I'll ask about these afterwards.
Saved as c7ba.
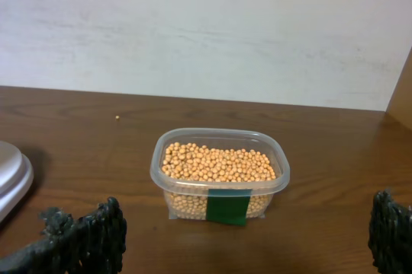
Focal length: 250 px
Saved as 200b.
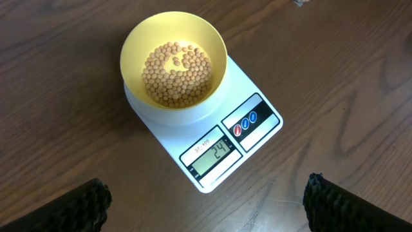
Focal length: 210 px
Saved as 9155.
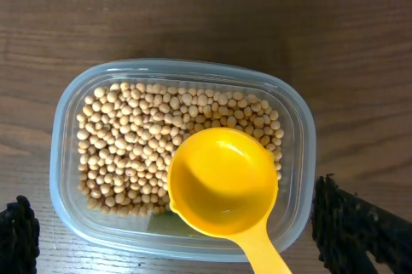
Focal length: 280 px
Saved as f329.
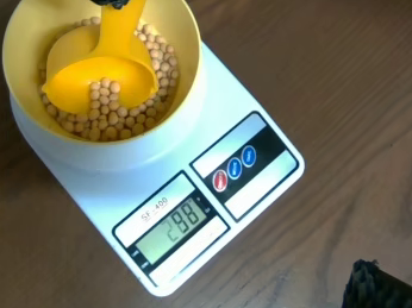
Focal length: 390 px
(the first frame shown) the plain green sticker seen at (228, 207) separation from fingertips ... 19 centimetres.
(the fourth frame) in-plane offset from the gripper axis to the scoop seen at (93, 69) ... Left 4 centimetres; up 1 centimetre.
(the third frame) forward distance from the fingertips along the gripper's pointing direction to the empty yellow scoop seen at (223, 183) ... 7 centimetres.
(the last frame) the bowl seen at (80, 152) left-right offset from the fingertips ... Left 5 centimetres.
